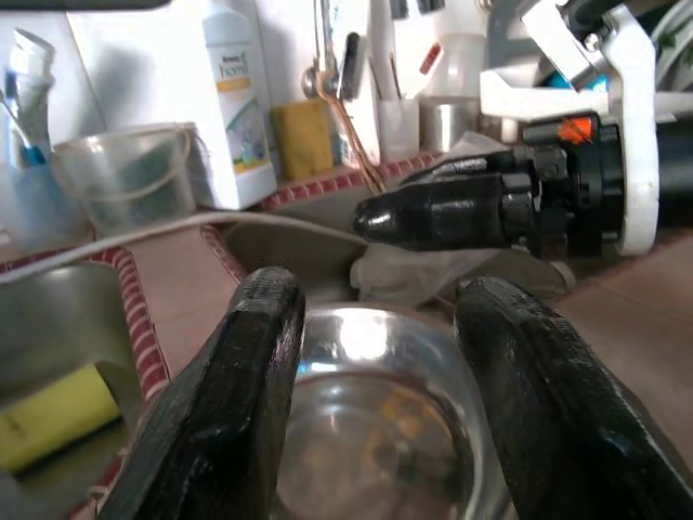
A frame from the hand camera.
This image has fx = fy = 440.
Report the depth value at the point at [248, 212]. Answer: 46.9 centimeters
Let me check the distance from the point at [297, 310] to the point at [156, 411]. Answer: 3.9 centimeters
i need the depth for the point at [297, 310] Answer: 9.5 centimeters
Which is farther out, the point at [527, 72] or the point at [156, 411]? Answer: the point at [527, 72]
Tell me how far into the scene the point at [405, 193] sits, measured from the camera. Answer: 19.7 centimeters
